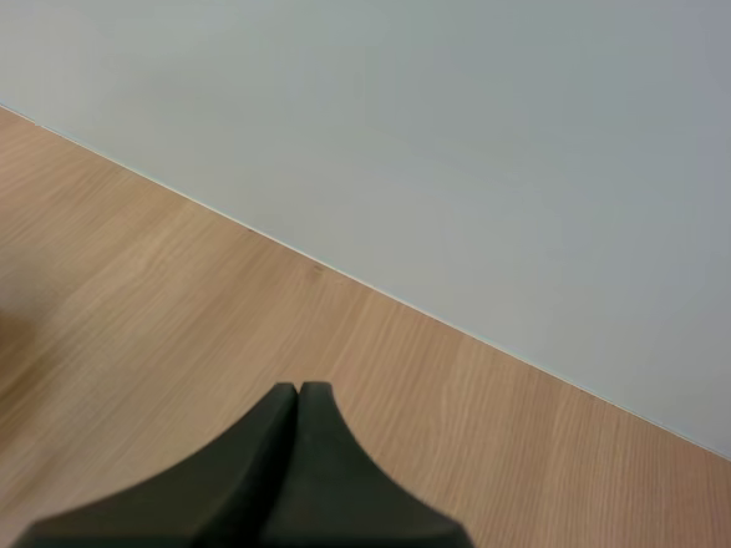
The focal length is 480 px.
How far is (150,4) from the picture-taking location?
1.009 ft

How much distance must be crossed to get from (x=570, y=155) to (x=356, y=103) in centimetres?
12.6

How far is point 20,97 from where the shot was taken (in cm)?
43.7

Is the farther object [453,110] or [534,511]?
[534,511]

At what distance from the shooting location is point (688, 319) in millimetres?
291

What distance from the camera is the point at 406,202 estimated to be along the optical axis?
12.79 inches

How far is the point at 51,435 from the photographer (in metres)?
0.279

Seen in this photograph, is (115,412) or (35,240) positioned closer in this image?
(115,412)

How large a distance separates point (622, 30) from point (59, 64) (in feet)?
1.331

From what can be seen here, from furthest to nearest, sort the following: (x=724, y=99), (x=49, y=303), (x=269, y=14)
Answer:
(x=49, y=303)
(x=269, y=14)
(x=724, y=99)

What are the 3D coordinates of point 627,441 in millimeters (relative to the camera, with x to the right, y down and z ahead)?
(188, 120, 348)

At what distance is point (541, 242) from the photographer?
300 mm

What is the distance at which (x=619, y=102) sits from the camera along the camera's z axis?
0.756 feet

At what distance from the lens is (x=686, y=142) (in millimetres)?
229

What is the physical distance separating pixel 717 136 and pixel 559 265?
0.358 feet

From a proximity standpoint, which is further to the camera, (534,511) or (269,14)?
(534,511)

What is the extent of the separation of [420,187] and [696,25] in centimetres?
15.9

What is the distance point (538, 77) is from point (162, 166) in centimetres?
31.4

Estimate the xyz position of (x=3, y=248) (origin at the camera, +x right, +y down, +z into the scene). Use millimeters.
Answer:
(-273, -19, 355)

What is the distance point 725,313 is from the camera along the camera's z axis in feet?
0.914

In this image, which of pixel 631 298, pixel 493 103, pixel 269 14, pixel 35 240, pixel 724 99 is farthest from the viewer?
pixel 35 240

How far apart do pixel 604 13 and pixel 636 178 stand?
84mm

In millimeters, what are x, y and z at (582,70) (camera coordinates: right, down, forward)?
(103, -97, 228)
